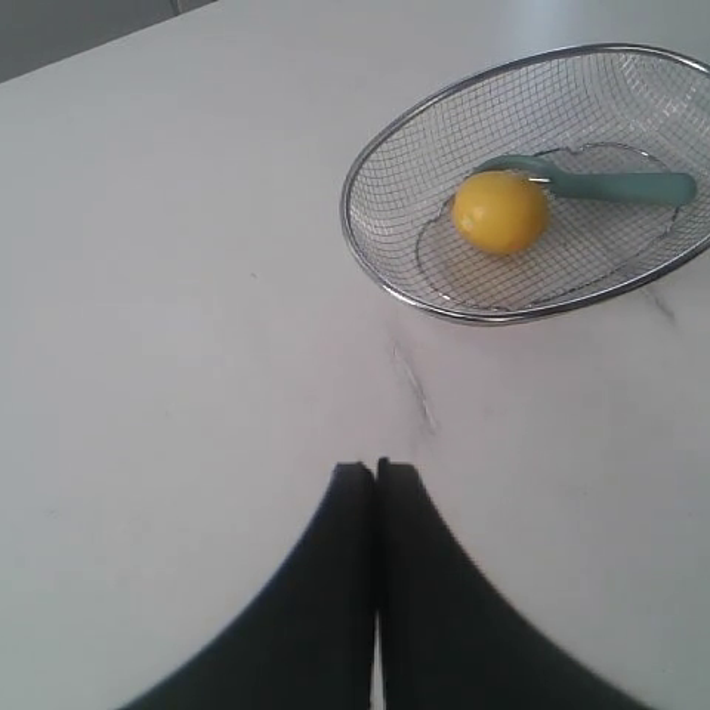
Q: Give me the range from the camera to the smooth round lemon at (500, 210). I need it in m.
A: 0.478
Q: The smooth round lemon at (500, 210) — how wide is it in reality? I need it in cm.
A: 6.4
